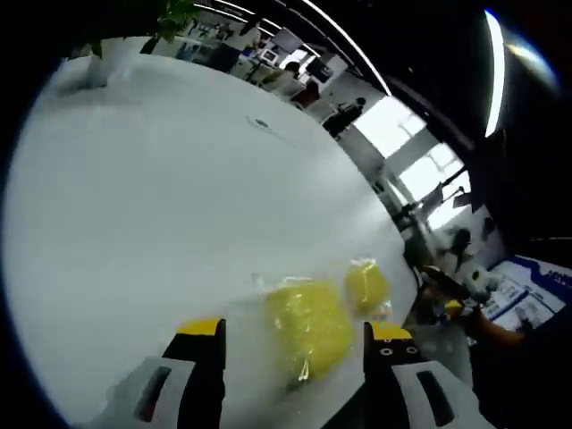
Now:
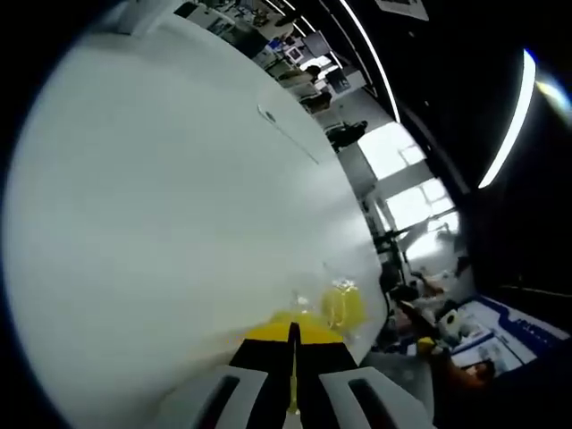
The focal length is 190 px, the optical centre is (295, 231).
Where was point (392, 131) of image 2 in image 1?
[387, 106]
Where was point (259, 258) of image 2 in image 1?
[277, 255]
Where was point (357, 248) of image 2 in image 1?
[375, 229]
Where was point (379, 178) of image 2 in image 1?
[386, 156]
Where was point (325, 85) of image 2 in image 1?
[309, 77]
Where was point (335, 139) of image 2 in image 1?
[333, 128]
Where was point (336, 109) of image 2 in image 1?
[327, 98]
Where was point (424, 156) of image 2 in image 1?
[424, 124]
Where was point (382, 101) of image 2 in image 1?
[368, 78]
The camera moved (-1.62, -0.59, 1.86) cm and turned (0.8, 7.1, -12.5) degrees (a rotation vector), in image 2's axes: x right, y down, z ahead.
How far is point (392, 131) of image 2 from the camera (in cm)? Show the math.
Match in image 1: (387, 106)
Lens distortion: too large to triangulate
Estimated depth ≈ 420.6 cm
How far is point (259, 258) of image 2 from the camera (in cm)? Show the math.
Match in image 1: (277, 255)
Lens distortion: small
Corrected for the turn = (277, 255) rotated by (-0.8, -7.1, 12.5) degrees = (248, 251)
Parallax in x = 248 - 259 = -11 px
Pixels from centre = 248 - 295 = -47 px
Depth = (focal length · move right - pixels from centre · move ahead) / parallax = (190 · (-1.62) - (-47) · 1.86) / (-11) = (-307.8 - (-87.42)) / (-11) = -220.38 / (-11) = 20.0 cm
